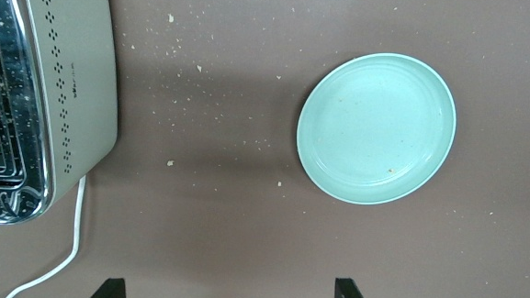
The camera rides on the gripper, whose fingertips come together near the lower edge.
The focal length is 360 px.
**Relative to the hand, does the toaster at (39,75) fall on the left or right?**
left

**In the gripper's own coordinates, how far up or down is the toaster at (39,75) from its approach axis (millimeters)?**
up: 111

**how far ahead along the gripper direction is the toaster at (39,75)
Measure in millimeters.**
116

